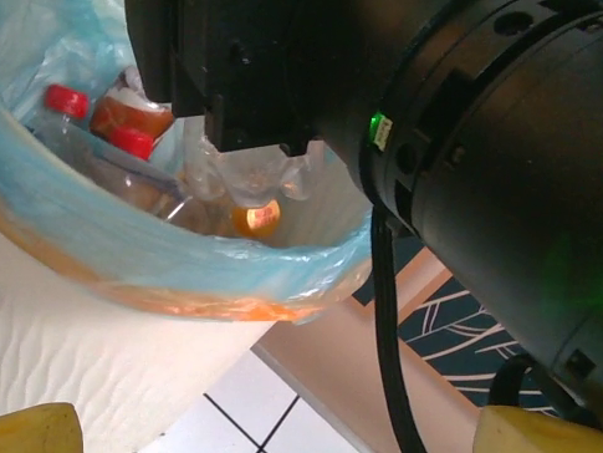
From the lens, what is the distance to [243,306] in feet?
0.804

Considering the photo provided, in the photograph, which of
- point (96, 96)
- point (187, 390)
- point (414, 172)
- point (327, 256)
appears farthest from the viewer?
point (96, 96)

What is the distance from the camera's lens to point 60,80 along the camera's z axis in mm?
353

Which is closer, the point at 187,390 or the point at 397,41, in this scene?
the point at 397,41

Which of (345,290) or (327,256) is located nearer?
(327,256)

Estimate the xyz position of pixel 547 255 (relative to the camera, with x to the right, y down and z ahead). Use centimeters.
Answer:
(3.7, 0.5, 7.7)

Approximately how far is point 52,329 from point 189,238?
0.375 ft

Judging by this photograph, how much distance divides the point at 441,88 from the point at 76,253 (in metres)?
0.182

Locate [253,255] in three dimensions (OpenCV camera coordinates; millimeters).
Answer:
(-23, 14, 230)

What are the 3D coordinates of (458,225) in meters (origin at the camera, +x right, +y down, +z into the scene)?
(0.028, 0.000, 0.090)

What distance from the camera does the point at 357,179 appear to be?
11.7 cm

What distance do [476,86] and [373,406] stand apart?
58.9cm

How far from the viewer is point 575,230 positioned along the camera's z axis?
0.240ft

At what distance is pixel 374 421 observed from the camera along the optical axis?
0.623 m

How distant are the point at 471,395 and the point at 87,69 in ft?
1.669

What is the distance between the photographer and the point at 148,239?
21.0cm

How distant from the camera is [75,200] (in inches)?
8.02

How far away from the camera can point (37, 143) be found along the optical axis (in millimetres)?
202

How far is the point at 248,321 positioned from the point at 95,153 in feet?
0.601

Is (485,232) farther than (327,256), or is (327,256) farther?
(327,256)

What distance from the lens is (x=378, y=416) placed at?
24.38 inches

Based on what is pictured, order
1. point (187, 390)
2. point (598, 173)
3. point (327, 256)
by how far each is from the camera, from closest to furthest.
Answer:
point (598, 173) → point (327, 256) → point (187, 390)

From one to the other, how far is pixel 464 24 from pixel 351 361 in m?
0.558
